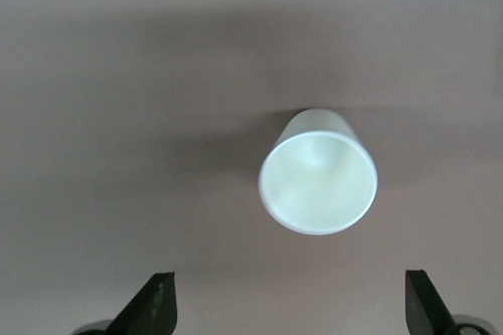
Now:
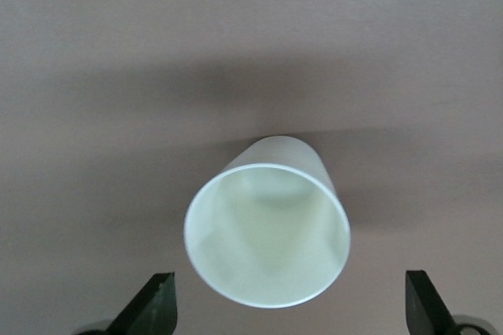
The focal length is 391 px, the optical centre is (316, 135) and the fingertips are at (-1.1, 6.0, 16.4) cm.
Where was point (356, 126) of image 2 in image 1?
[378, 103]
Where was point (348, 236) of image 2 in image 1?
[379, 187]
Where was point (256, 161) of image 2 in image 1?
[311, 130]
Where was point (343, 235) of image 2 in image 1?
[375, 186]
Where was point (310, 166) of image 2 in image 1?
[350, 134]
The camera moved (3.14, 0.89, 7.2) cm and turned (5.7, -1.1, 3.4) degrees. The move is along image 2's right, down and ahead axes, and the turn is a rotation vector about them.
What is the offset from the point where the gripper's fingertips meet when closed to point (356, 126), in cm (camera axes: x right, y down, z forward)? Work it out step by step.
Same point in image 1: (378, 103)
Lens distortion: small
With the camera's turn undone = (378, 103) rotated by (-5.7, 1.1, -3.4) degrees = (385, 138)
Shift in x = 385 - 356 = 29 px
Pixels from centre = 385 - 316 = 69 px
Depth = (focal length * move right - pixels from centre * move ahead) / shift = (391 * 3.14 - 69 * 7.2) / 29 = (1227.74 - 496.8) / 29 = 730.94 / 29 = 25.2 cm
Right of the camera = (x - centre x) * depth / focal length = (356 - 316) * 25.2 / 391 = 2.6 cm
Down from the camera = (y - centre y) * depth / focal length = (126 - 135) * 25.2 / 391 = -0.6 cm
Offset = (right, down, depth) - fingertips = (2.6, -0.6, 25.2) - (-1.1, 6.0, 16.4) = (3.7, -6.6, 8.8) cm
Would closing now pinch that exact spot? no
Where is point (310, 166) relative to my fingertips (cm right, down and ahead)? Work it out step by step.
Same point in image 1: (350, 134)
Lens distortion: small
With the camera's turn undone = (350, 134) rotated by (-5.7, 1.1, -3.4) degrees = (359, 171)
Shift in x = 359 - 310 = 49 px
Pixels from centre = 359 - 316 = 43 px
Depth = (focal length * move right - pixels from centre * move ahead) / shift = (391 * 3.14 - 43 * 7.2) / 49 = (1227.74 - 309.6) / 49 = 918.14 / 49 = 18.7 cm
Right of the camera = (x - centre x) * depth / focal length = (310 - 316) * 18.7 / 391 = -0.3 cm
Down from the camera = (y - centre y) * depth / focal length = (166 - 135) * 18.7 / 391 = 1.5 cm
Offset = (right, down, depth) - fingertips = (-0.3, 1.5, 18.7) - (-1.1, 6.0, 16.4) = (0.8, -4.5, 2.3) cm
Would closing now pinch that exact spot? no
